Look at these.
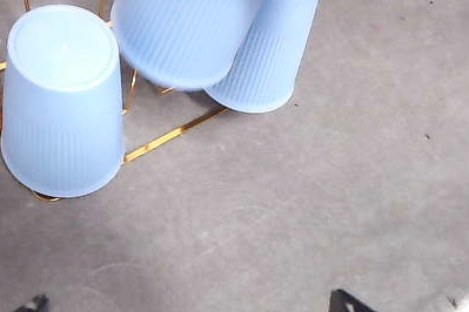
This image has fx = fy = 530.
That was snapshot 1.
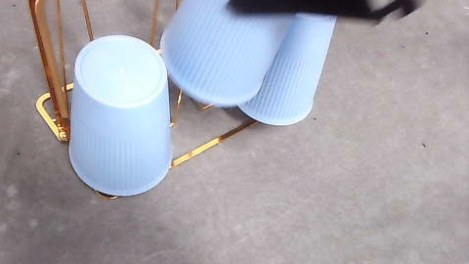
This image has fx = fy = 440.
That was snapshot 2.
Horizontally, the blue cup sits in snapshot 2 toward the left.
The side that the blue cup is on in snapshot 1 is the left.
